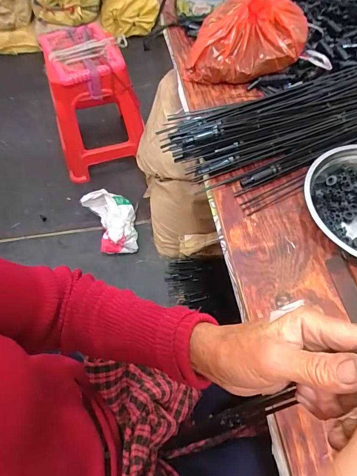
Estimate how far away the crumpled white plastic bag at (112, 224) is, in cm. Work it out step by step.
Endpoints: (101, 189), (128, 253)
True size ≈ 28.5 cm
Size in pixels = √((128 - 101)² + (253 - 189)²) = 69 px
Focal length ≈ 330 px
Depth = focal length × true size / size in pixels = 330 × 28.5 / 69 = 136.3 cm
